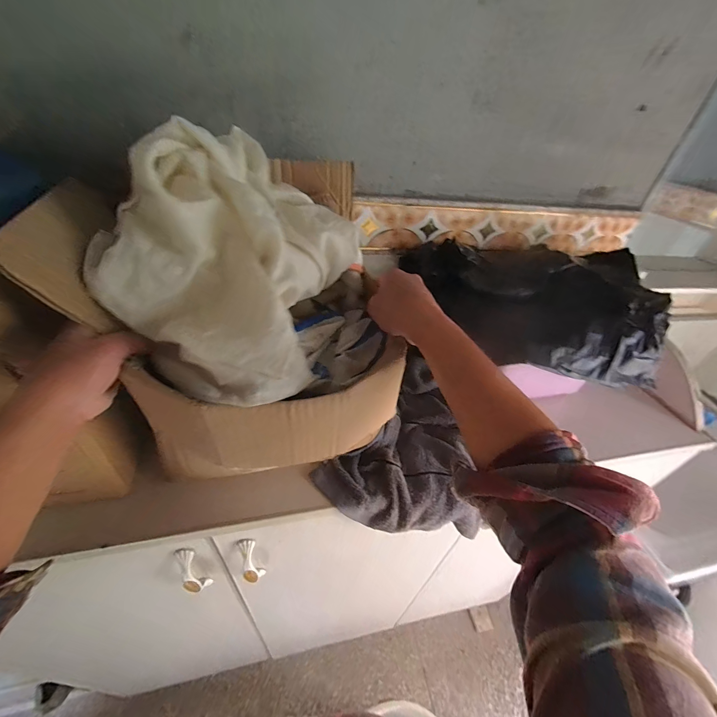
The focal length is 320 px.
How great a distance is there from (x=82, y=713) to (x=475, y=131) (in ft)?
5.483

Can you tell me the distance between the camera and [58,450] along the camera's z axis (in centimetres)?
24.4

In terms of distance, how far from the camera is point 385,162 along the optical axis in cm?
49.4

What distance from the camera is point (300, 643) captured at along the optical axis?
87.9 centimetres

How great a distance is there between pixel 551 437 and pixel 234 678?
1.291m

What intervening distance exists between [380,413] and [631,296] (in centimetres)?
41.8

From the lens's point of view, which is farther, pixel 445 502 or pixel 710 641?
pixel 710 641

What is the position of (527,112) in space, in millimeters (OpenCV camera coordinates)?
(263, -383, 493)

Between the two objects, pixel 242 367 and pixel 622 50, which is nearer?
pixel 242 367

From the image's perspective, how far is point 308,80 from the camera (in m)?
0.418

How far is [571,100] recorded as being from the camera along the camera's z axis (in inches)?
19.32

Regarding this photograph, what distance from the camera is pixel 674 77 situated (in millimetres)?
503

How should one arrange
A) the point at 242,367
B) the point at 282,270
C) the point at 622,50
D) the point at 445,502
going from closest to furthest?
the point at 242,367
the point at 282,270
the point at 445,502
the point at 622,50

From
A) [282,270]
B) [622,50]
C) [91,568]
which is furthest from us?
[91,568]

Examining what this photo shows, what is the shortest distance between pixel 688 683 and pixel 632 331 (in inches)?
16.47

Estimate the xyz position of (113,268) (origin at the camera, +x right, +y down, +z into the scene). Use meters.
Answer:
(-0.203, -0.075, 0.263)

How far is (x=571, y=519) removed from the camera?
205 mm

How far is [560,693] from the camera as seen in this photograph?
0.154m

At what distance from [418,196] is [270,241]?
0.363 metres

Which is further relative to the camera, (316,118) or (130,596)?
(130,596)

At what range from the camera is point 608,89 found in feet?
1.612

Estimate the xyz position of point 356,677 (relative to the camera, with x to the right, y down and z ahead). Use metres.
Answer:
(-0.005, 1.015, 1.010)
